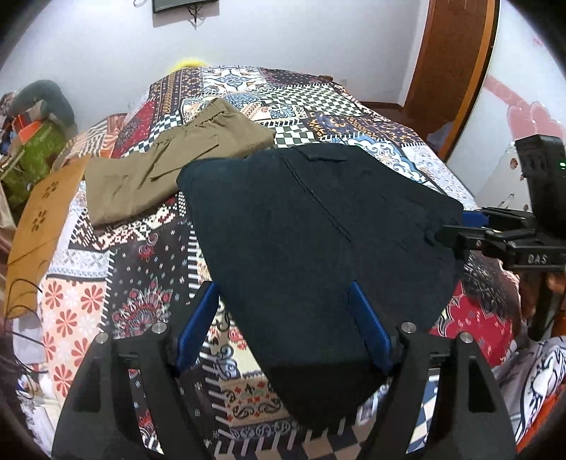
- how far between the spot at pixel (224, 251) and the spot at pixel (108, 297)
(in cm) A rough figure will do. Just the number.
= 19
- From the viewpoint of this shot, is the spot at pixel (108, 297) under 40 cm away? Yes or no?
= Yes.
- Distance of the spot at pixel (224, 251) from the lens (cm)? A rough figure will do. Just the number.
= 15
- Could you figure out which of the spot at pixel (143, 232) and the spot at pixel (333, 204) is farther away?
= spot at pixel (143, 232)
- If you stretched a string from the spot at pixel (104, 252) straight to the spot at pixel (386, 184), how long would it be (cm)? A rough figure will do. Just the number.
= 36
